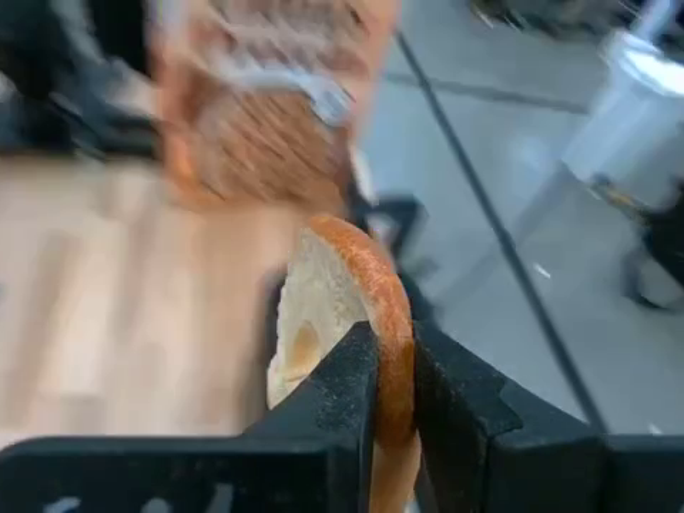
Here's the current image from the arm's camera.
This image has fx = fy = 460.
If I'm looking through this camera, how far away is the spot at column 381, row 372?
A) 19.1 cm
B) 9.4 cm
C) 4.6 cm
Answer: B
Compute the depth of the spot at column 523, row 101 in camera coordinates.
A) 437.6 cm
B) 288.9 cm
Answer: B
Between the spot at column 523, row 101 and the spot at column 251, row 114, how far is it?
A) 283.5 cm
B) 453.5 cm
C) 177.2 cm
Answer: A
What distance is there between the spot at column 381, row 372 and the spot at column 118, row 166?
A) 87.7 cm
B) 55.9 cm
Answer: B
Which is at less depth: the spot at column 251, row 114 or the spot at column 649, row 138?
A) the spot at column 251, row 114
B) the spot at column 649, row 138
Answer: A
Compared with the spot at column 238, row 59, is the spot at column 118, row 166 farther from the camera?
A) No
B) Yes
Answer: B
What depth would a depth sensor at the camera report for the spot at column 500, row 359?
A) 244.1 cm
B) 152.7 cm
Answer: B
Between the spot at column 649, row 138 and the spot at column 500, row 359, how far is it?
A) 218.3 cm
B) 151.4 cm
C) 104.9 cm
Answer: B
